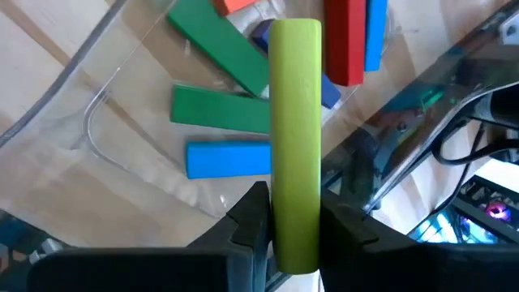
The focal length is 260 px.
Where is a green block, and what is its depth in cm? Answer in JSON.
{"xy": [206, 27], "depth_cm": 15.6}
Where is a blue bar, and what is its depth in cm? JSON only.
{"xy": [216, 159], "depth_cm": 19.0}
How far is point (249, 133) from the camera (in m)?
0.204
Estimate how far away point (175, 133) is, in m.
0.189
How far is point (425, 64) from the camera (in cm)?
25.0
